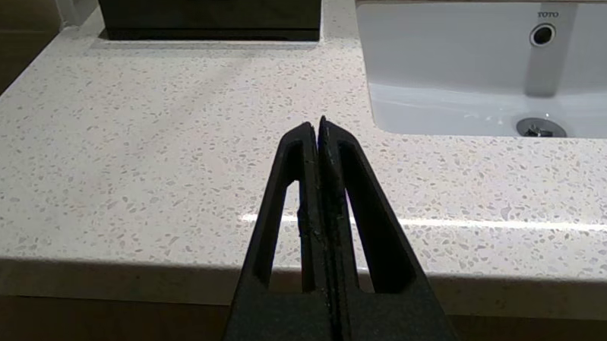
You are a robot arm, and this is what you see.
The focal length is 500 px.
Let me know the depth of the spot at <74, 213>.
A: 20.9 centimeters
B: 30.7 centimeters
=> B
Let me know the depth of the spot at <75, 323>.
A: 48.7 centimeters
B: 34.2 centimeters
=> B
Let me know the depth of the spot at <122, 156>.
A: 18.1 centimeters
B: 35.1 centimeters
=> B
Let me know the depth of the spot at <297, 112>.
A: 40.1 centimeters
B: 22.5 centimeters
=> A
